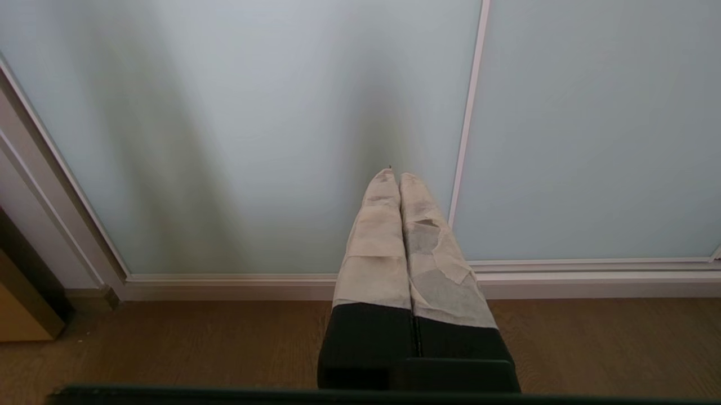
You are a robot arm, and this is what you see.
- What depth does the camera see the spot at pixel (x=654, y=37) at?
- About 0.603 m
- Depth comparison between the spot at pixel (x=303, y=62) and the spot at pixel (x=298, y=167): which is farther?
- The spot at pixel (x=298, y=167)
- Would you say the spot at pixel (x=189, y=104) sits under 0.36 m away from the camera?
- No
